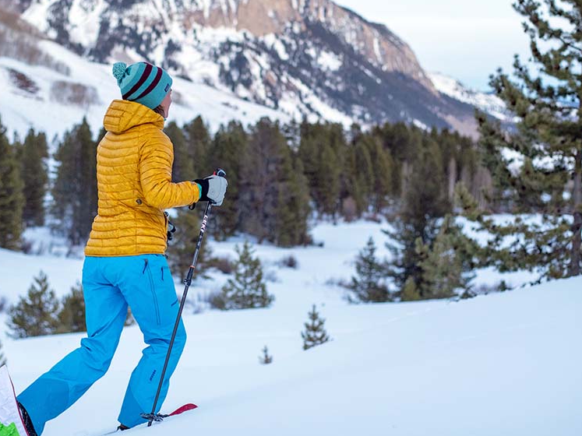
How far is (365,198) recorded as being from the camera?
58.4 metres

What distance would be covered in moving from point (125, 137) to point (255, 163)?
129 ft

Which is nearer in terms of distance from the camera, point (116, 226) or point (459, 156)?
point (116, 226)

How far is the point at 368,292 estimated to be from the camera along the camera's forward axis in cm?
2703

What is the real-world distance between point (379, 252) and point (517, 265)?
30.3 m

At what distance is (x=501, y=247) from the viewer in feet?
44.0

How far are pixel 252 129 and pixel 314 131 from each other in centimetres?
1373

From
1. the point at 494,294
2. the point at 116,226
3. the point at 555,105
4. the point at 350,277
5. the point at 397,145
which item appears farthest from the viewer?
the point at 397,145

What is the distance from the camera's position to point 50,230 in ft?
143

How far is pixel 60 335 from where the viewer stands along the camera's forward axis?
43.1ft

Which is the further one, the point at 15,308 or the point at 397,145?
the point at 397,145

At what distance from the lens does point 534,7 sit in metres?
12.7

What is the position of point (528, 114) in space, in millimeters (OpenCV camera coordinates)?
(4488, -1972, 12297)

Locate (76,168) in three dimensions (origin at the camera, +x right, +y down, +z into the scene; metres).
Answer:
(-14.62, -3.36, 41.51)

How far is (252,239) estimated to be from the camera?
148ft

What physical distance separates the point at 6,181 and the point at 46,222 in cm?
1425

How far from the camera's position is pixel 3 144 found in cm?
3367

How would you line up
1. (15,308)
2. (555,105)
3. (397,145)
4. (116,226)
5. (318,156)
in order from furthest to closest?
(397,145), (318,156), (15,308), (555,105), (116,226)

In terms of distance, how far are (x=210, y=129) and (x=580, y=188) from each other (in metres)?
66.9

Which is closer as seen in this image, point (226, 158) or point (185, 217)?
point (185, 217)

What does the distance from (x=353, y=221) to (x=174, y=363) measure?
174 ft

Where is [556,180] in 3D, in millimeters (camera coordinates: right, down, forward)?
(5088, -741, 12579)

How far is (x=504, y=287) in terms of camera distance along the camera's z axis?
12.3 meters
